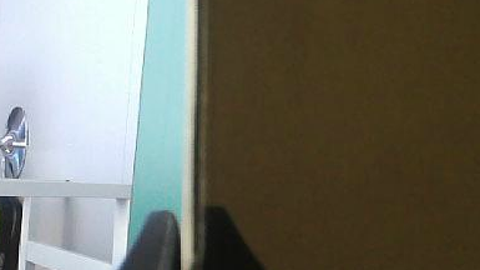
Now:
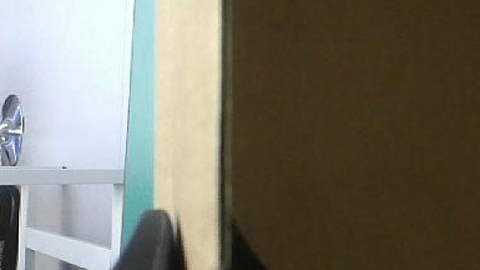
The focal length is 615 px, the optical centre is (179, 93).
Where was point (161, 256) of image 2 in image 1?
on the gripper
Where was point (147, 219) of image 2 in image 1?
on the gripper
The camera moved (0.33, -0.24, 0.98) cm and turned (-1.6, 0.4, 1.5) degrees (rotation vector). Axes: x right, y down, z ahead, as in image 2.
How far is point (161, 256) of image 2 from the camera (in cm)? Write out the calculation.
In image 1: it moves with the camera, so can't triangulate
Depth ≈ 9.6 cm
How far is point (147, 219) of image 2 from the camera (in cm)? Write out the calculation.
In image 1: it moves with the camera, so can't triangulate
Depth ≈ 11.2 cm
